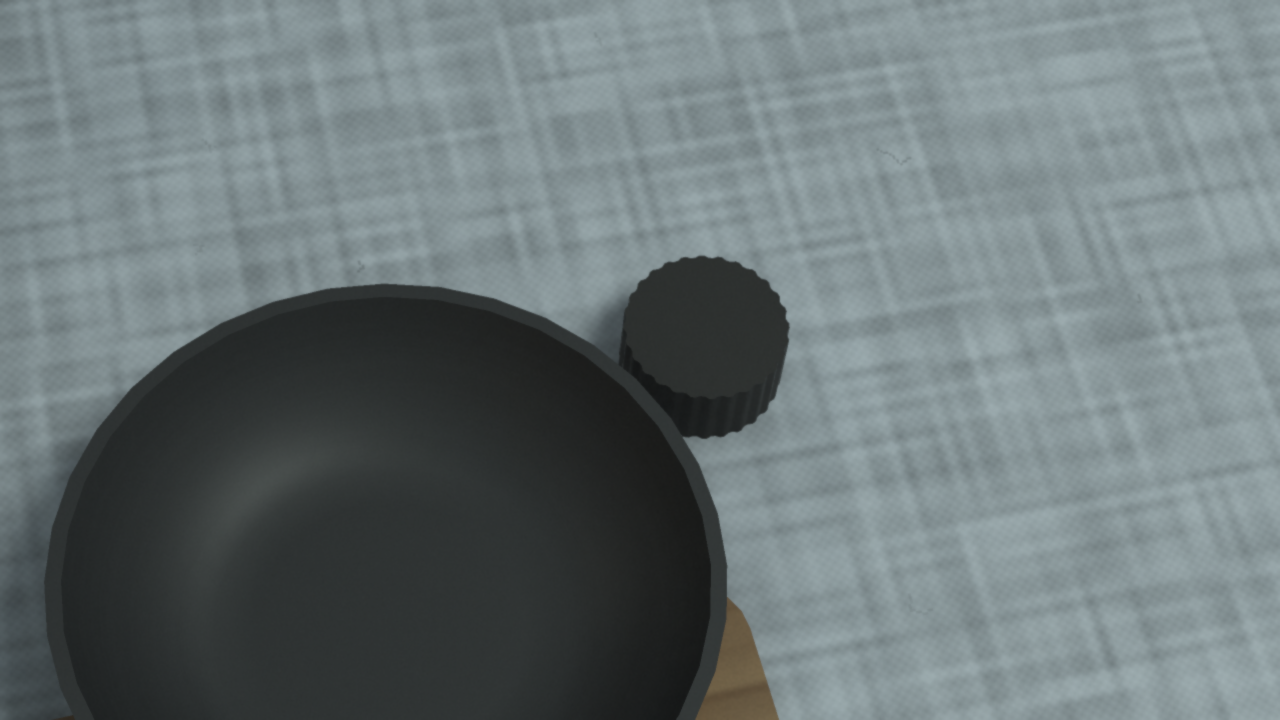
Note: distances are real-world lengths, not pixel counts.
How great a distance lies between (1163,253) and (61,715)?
24.5 cm

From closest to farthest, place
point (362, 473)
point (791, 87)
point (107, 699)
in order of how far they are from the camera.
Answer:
point (107, 699) < point (362, 473) < point (791, 87)

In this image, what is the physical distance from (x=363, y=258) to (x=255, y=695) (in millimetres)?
102

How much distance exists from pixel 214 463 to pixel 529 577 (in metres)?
0.064

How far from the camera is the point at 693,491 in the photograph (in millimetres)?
545

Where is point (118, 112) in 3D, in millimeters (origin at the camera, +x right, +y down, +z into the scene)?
(-110, -52, 614)

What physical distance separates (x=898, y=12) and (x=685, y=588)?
0.162 metres

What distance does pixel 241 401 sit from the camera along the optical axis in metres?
0.560

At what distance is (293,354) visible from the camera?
56.2 centimetres

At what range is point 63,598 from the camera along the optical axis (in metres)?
0.526

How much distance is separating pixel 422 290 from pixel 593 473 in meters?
0.048

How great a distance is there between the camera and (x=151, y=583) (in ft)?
1.790

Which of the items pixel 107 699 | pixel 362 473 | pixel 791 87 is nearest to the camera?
pixel 107 699

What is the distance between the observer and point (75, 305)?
589 millimetres

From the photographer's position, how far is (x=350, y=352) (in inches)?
22.26

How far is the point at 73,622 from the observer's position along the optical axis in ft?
1.725

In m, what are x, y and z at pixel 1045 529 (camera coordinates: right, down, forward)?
(0.080, 0.034, 0.579)

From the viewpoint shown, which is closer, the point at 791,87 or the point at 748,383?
the point at 748,383

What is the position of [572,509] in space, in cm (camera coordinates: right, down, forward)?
(-1.3, 2.9, 56.2)

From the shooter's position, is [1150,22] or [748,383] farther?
[1150,22]

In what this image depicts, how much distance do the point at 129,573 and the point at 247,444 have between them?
0.036 m

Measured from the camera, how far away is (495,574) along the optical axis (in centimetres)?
55.8
